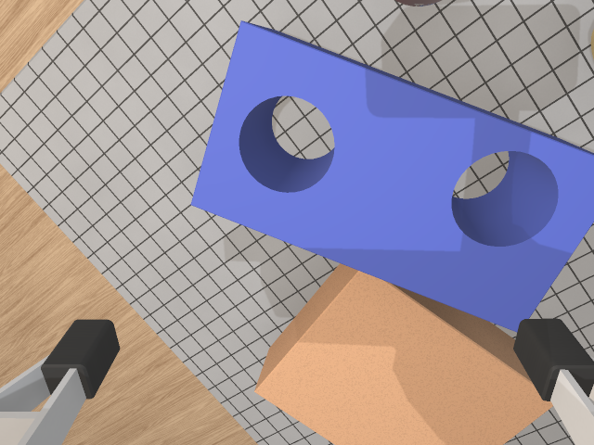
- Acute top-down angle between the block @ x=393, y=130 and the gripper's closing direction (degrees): 21 degrees
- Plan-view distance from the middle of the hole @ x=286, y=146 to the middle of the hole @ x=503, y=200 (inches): 4 inches
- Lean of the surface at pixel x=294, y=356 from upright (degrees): 89 degrees
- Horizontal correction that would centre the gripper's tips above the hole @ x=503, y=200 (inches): 3 inches
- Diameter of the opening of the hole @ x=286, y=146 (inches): 2 inches
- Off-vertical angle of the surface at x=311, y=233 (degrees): 90 degrees
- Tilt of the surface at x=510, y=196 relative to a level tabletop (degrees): 90 degrees
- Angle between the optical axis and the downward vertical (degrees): 22 degrees
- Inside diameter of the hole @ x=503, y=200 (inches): 2 inches
